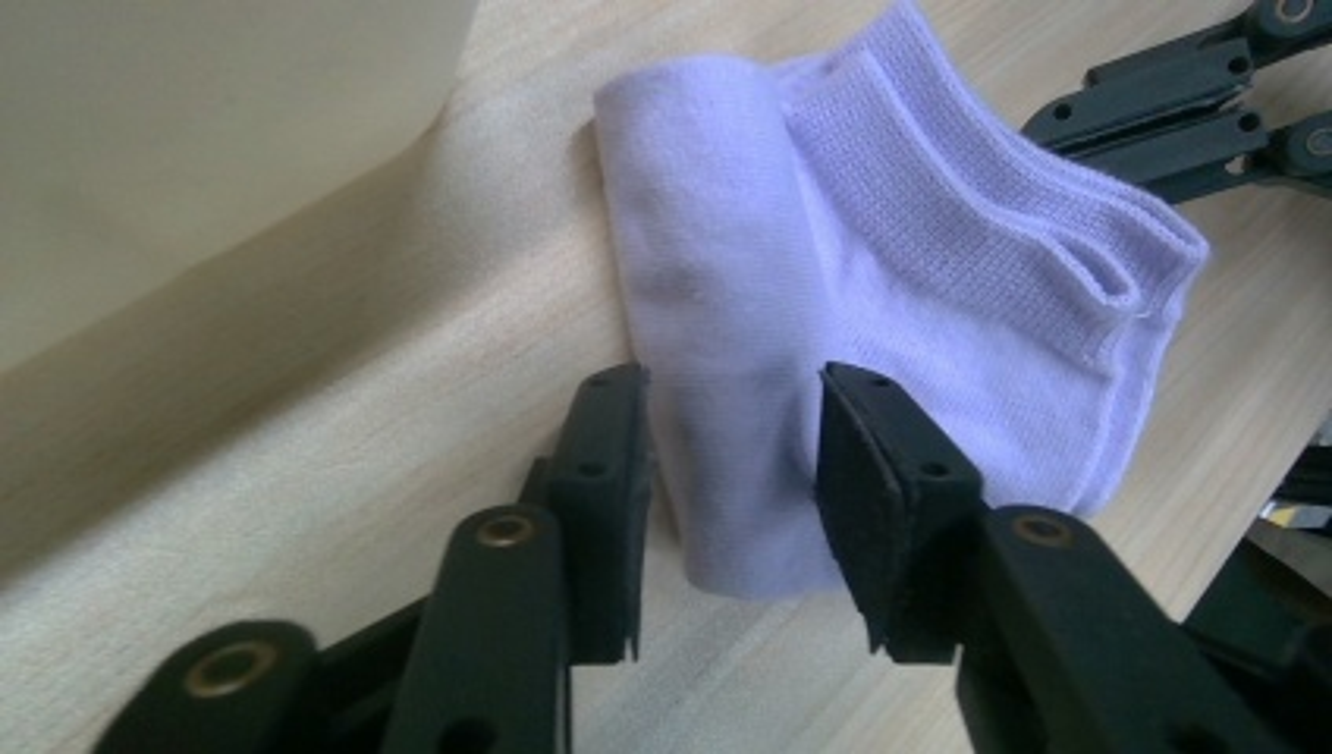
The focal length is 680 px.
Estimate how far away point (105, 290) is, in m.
0.08
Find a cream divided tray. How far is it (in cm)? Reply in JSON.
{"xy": [196, 111], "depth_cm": 5.7}
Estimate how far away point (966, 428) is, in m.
0.11
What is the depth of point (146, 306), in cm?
9.6
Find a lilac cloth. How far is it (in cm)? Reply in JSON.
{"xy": [852, 227], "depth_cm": 12.5}
